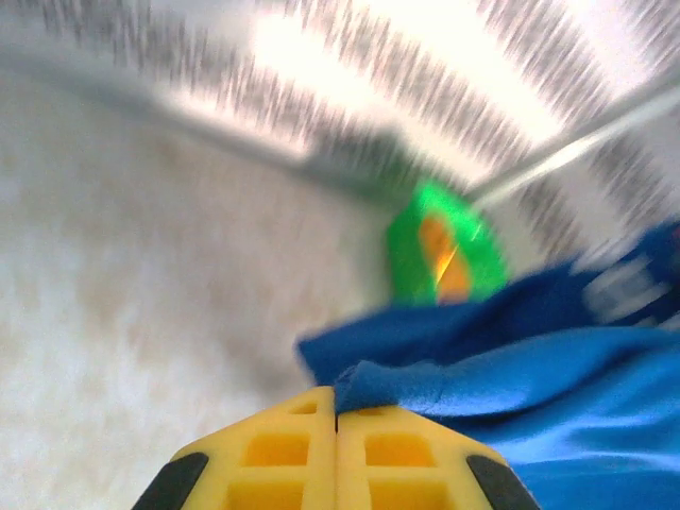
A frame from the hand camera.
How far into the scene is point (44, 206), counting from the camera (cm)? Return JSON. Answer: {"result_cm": 35.1}
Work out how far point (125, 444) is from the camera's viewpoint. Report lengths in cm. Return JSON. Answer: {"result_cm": 31.9}
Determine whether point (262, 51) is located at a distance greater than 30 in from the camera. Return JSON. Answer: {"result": false}
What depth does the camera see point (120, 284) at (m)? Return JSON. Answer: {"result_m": 0.370}
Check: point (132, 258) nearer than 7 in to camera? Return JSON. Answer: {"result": false}
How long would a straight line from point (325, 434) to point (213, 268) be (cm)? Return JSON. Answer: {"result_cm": 39.8}
